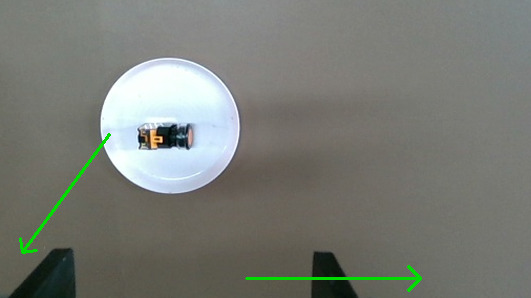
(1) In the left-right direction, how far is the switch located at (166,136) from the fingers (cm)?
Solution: 6.0 centimeters to the left, more or less.
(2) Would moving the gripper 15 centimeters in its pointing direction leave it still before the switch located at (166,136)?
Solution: Yep.
